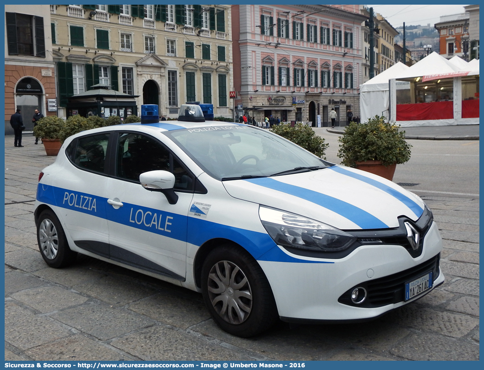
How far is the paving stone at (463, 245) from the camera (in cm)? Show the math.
Edges: (443, 243), (479, 247)
True size ≈ 37.5 cm
Size in pixels = √((479 - 443)² + (247 - 243)²) = 36 px
Focal length ≈ 550 px
Distance from the camera = focal length × true size / size in pixels = 550 × 37.5 / 36 = 572.9 cm
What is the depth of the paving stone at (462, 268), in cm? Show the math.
Edges: (440, 266), (479, 272)
True size ≈ 34.8 cm
Size in pixels = √((479 - 440)² + (272 - 266)²) = 39 px
Distance from the camera = focal length × true size / size in pixels = 550 × 34.8 / 39 = 490.8 cm
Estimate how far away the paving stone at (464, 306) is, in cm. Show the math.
Edges: (446, 307), (479, 314)
True size ≈ 24.8 cm
Size in pixels = √((479 - 446)² + (314 - 307)²) = 34 px
Distance from the camera = focal length × true size / size in pixels = 550 × 24.8 / 34 = 401.2 cm
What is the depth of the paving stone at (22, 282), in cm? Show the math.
Edges: (4, 294), (45, 282)
True size ≈ 38.6 cm
Size in pixels = √((45 - 4)² + (294 - 282)²) = 43 px
Distance from the camera = focal length × true size / size in pixels = 550 × 38.6 / 43 = 493.7 cm
